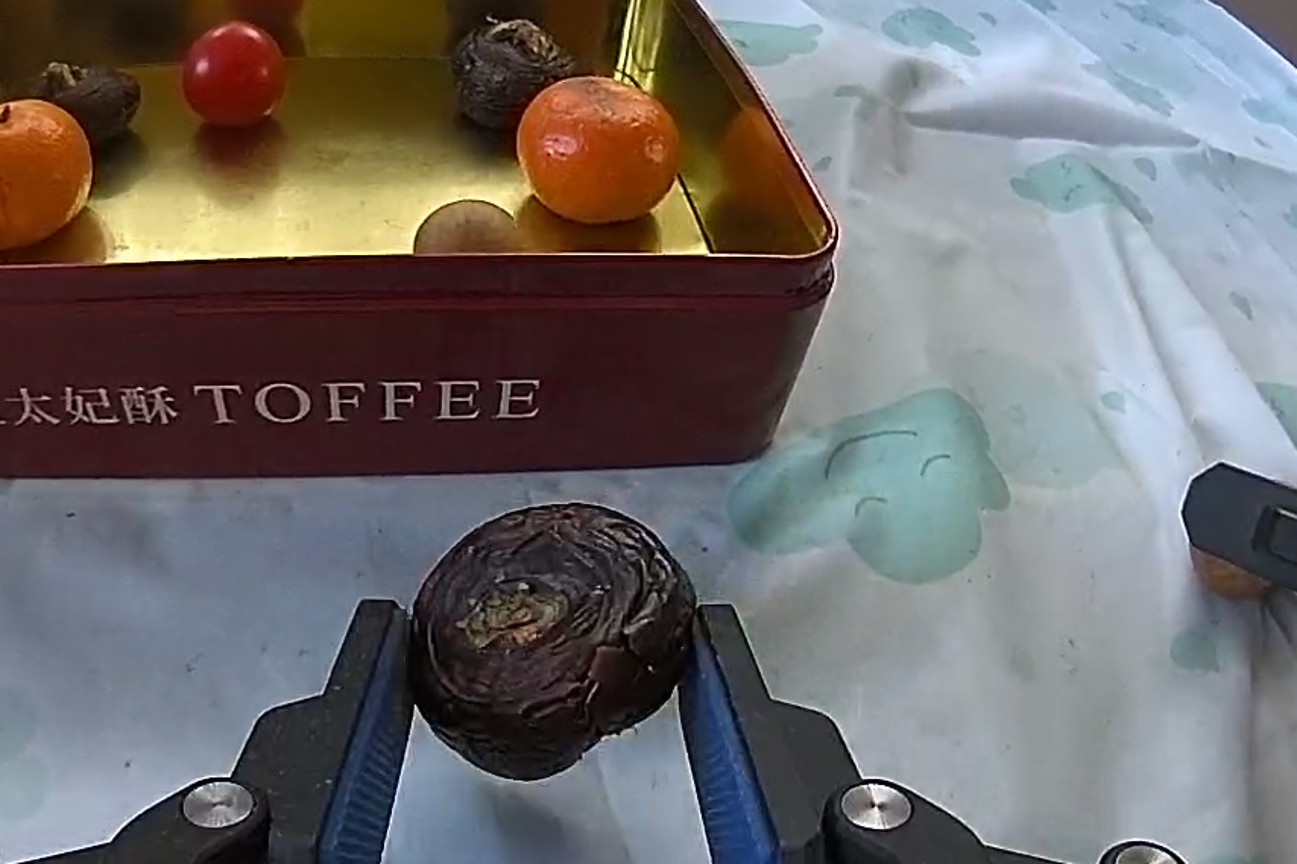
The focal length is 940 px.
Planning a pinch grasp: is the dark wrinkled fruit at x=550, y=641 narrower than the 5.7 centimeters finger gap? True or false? true
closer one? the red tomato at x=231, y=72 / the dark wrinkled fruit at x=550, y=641 dark wrinkled fruit
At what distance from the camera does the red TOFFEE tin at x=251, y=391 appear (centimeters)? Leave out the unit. 15
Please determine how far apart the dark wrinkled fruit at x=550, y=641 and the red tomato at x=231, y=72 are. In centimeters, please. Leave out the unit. 20
